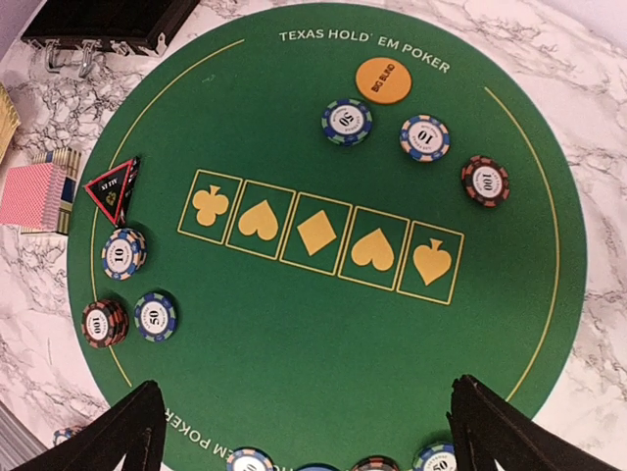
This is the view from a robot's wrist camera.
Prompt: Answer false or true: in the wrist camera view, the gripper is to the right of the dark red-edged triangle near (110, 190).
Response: true

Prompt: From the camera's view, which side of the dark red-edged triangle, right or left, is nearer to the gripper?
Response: right

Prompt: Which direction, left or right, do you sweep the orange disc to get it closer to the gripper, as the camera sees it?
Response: left

